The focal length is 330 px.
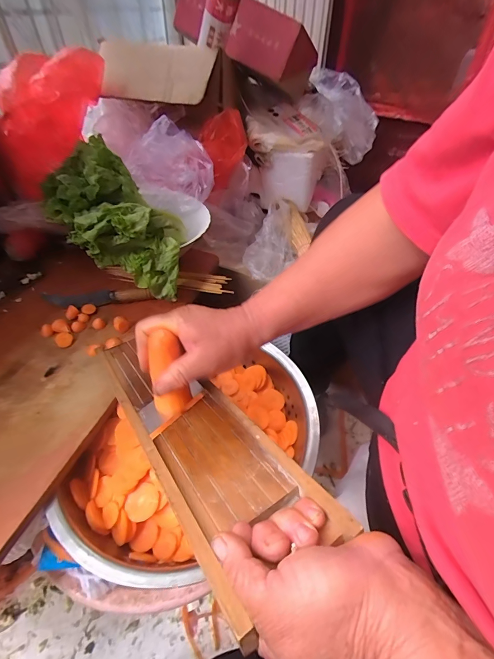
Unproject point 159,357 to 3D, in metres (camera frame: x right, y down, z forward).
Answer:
(-0.081, 0.026, 0.309)

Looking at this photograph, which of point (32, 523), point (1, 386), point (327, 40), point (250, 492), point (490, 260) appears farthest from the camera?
point (327, 40)

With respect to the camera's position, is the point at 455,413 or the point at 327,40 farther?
the point at 327,40

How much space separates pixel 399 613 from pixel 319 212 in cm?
96.4

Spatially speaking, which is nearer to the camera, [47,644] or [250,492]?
[250,492]

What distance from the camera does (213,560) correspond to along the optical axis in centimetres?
21.0

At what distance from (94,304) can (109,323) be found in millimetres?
52

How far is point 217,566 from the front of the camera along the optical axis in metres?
0.206

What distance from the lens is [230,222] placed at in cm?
82.2

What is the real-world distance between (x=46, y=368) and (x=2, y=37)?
24.10 inches

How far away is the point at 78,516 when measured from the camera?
1.337ft

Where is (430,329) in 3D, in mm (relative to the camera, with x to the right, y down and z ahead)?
(99, 0, 179)

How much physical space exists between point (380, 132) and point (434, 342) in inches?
49.51

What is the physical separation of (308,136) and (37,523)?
0.925 metres

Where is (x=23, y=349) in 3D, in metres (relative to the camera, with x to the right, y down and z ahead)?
(-0.341, 0.030, 0.507)

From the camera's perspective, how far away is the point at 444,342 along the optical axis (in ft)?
0.536

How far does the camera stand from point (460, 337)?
150mm

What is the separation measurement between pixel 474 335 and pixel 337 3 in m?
1.301

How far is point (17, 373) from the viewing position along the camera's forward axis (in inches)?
18.55

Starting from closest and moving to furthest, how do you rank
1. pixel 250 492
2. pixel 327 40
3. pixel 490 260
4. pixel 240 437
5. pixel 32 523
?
1. pixel 490 260
2. pixel 250 492
3. pixel 240 437
4. pixel 32 523
5. pixel 327 40

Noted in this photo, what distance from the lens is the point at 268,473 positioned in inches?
10.51

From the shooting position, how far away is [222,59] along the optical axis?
28.58 inches

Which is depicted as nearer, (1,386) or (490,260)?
(490,260)
